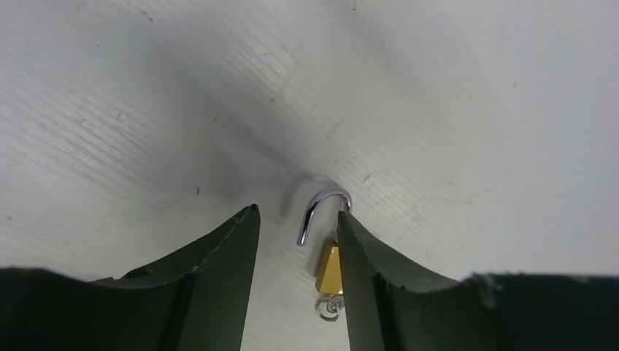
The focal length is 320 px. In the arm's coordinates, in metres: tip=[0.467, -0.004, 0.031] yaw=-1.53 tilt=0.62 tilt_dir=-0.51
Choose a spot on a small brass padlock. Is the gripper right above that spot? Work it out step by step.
Small brass padlock: pixel (328, 267)
Spot straight below the gripper: (285, 198)
Gap right in the picture: about 0.023 m
Gap up in the picture: about -0.045 m
Picture right, in the arm's axes = (cos(yaw), sin(yaw)) = (cos(-1.53), sin(-1.53)) = (0.041, -0.999)
Picture up, in the arm's axes = (-sin(yaw), cos(yaw)) = (0.999, 0.041)
Move = gap right * picture right + gap up * picture up = 0.023 * (0.041, -0.999) + (-0.045) * (0.999, 0.041) = (-0.044, -0.025) m
Goal = tip + move = (0.467, -0.004) + (-0.044, -0.025) = (0.423, -0.029) m
Length of the move = sqrt((-0.044)^2 + (-0.025)^2) = 0.051 m
Lined up (within 0.02 m)? 0.051 >= 0.02, so no
